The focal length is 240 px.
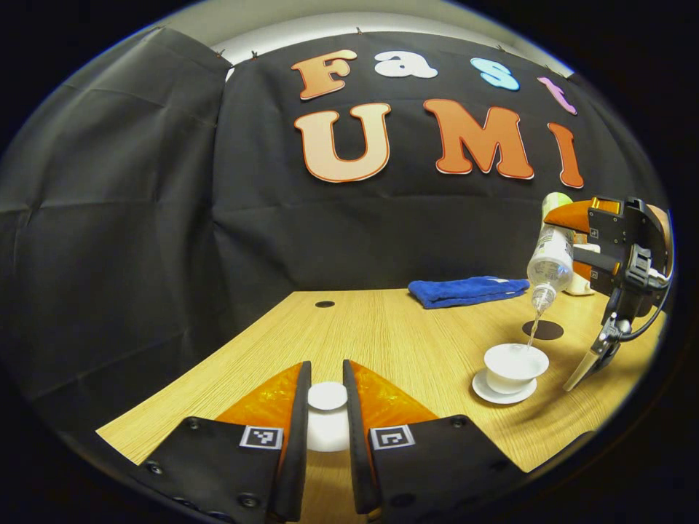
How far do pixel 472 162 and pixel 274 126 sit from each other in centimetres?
66.3

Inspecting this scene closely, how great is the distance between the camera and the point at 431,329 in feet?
1.427

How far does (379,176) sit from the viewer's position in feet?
2.124

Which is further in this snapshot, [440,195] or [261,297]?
[261,297]

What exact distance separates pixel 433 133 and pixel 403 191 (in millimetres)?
244

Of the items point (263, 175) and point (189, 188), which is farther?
point (263, 175)

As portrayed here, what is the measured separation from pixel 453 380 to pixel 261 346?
33.0 cm

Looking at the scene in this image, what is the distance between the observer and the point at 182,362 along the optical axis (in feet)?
1.389

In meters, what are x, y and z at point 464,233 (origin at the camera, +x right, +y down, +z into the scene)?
(0.356, -0.097, 0.651)

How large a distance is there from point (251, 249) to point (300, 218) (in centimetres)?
19.4

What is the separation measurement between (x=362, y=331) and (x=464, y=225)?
1.548 feet

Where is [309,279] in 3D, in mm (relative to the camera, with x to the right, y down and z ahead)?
(-131, 64, 761)

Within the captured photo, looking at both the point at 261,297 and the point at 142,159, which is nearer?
the point at 142,159

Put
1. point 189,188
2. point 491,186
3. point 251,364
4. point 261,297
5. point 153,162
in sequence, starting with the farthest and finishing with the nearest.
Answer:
point 261,297 > point 491,186 > point 189,188 > point 153,162 > point 251,364

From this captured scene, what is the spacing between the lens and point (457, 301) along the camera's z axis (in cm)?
53.7

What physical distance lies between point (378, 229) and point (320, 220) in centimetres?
18.0

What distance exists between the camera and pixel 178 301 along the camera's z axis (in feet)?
1.495

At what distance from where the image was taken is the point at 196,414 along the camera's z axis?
17.1cm

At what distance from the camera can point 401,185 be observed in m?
0.644

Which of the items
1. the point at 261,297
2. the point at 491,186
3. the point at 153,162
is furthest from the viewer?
the point at 261,297

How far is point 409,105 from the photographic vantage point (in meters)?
0.566

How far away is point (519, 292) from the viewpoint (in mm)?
537

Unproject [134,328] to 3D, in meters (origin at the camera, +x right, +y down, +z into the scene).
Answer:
(-0.452, 0.162, 0.316)
